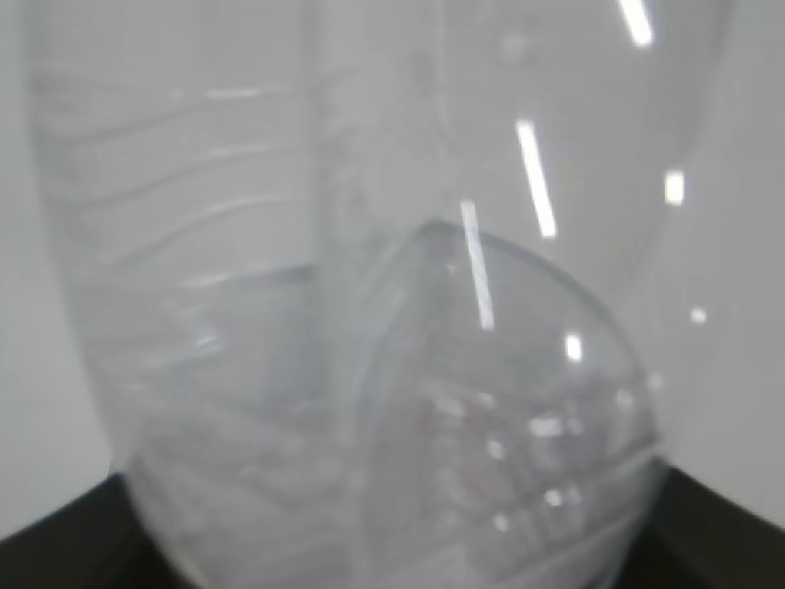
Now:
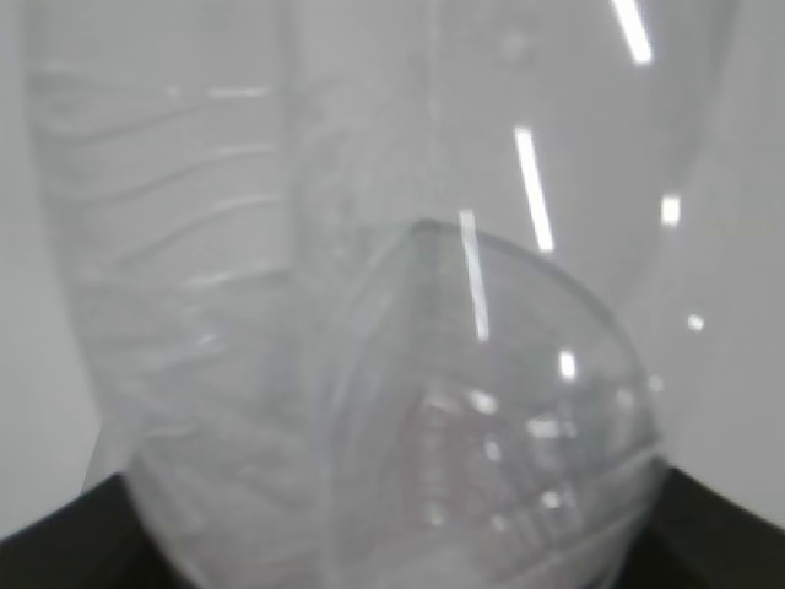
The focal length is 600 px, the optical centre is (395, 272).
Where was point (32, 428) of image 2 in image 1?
[53, 441]
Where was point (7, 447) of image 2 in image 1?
[29, 460]
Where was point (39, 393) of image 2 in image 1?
[59, 405]
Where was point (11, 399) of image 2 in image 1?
[31, 412]
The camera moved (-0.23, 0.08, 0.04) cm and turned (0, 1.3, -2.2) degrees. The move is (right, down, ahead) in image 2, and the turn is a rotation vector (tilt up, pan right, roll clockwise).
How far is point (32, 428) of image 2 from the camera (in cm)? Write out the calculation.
Same point in image 1: (53, 441)
Lens distortion: small
Without the rotation = (53, 441) rotated by (0, -1.3, 2.2) degrees = (28, 430)
Disparity in x = 28 - 32 = -4 px, too small to triangulate
Depth ≈ 33.9 cm
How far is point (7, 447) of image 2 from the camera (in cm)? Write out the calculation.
Same point in image 1: (29, 460)
Lens distortion: small
Without the rotation = (29, 460) rotated by (0, -1.3, 2.2) degrees = (3, 448)
Disparity in x = 3 - 7 = -4 px, too small to triangulate
Depth ≈ 32.1 cm
